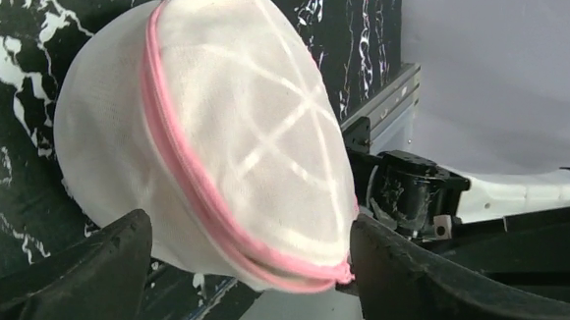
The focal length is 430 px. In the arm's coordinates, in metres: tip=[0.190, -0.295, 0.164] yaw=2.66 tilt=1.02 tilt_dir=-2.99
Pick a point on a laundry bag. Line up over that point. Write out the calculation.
Laundry bag: pixel (198, 134)
Going straight down, the gripper lands at: (190, 198)
Gap right in the image ≈ 0.008 m
Gap up in the image ≈ 0.024 m
Image right, in the arm's axes = (cos(yaw), sin(yaw)) = (cos(2.66), sin(2.66)) = (-0.886, 0.463)
Image up, in the arm's axes = (-sin(yaw), cos(yaw)) = (-0.463, -0.886)
Move = gap right * image right + gap up * image up = 0.008 * (-0.886, 0.463) + 0.024 * (-0.463, -0.886) = (-0.018, -0.018) m
Goal = tip + move = (0.190, -0.295) + (-0.018, -0.018) = (0.172, -0.313) m
Distance to move = sqrt((-0.018)^2 + (-0.018)^2) = 0.025 m
Lined up already (within 0.02 m)? 0.025 >= 0.02, so no
